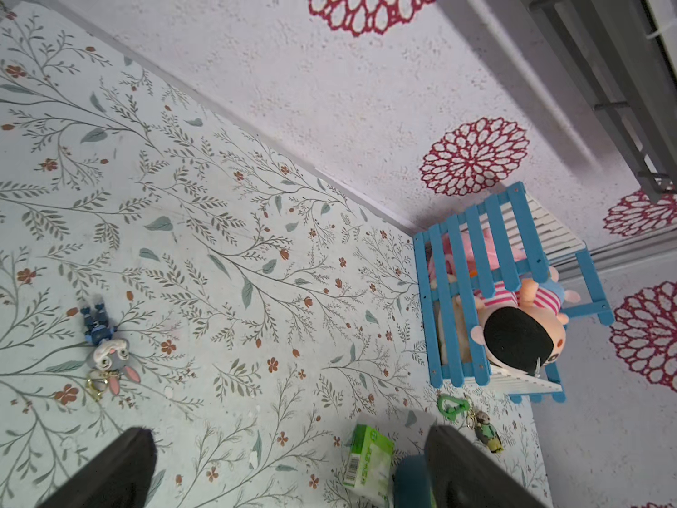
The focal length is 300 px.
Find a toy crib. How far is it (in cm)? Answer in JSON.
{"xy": [523, 225], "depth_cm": 49.3}
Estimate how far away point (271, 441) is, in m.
0.355
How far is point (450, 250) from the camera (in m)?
0.610
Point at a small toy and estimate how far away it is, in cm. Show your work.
Location: (105, 360)
Opposite edges: (87, 306), (118, 394)
Size in pixels = sqrt((118 - 87)^2 + (394 - 306)^2) = 93 px
Physical size ≈ 8.7 cm
Distance = focal length * physical size / size in pixels = 300 * 8.7 / 93 = 28.1 cm
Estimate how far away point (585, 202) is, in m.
0.618
